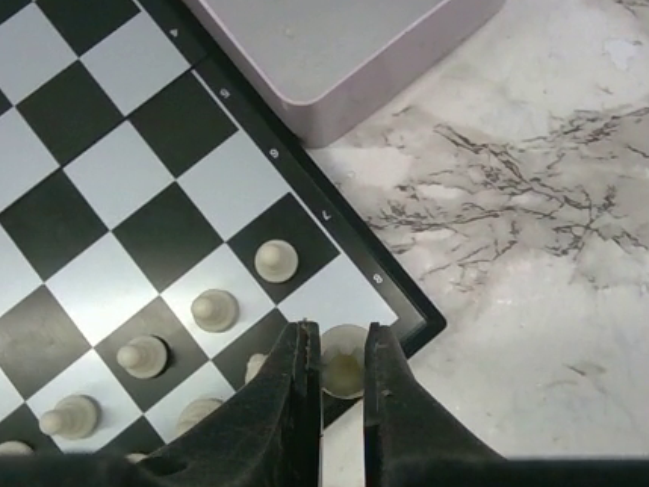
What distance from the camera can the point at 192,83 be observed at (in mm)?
265

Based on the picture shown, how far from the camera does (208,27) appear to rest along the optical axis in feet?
0.854

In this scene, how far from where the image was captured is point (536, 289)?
25.9 cm

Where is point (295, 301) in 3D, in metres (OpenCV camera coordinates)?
(-0.010, 0.022, 0.248)

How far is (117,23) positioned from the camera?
270mm

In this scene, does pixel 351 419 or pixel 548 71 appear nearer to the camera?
pixel 351 419

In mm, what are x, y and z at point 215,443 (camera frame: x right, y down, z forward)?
(-13, 25, 82)

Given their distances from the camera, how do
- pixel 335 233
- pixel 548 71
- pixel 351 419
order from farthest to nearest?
pixel 548 71, pixel 335 233, pixel 351 419

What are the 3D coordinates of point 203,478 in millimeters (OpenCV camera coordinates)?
(-12, 24, 67)

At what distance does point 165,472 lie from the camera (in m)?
0.068

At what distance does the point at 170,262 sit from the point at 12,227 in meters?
0.063

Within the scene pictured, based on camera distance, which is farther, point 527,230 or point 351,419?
point 527,230

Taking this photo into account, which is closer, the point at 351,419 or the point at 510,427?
the point at 351,419

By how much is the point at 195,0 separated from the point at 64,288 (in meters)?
0.117

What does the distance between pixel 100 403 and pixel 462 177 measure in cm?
16.5

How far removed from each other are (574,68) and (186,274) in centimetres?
18.0

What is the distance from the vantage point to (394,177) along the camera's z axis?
270 millimetres

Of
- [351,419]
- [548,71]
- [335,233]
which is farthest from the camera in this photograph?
[548,71]

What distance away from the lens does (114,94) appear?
266 millimetres

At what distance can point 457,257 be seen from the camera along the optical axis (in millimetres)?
263

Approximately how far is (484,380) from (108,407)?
14.3 centimetres

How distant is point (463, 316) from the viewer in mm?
260

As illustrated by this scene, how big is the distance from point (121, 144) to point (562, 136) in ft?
0.583
